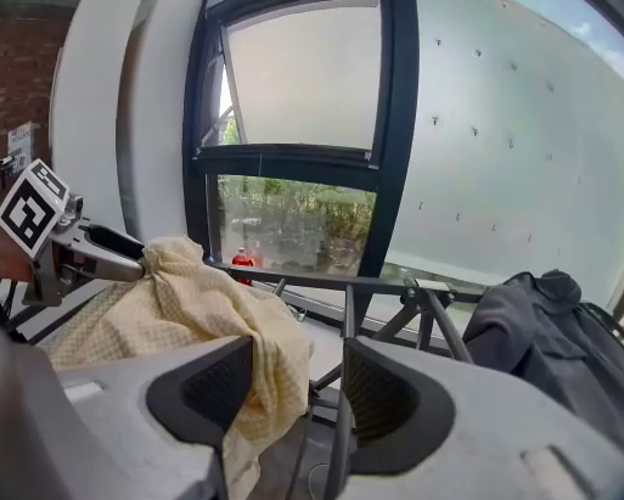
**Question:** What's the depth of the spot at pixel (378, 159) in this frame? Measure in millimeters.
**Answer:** 522 mm

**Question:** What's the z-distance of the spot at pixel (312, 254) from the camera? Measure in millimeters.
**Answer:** 842 mm

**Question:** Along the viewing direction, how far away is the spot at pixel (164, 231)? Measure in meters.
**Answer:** 0.757 m

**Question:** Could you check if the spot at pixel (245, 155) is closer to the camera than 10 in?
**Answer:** no

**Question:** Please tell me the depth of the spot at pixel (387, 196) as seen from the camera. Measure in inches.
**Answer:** 21.2 in

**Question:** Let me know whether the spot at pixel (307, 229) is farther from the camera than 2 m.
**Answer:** no

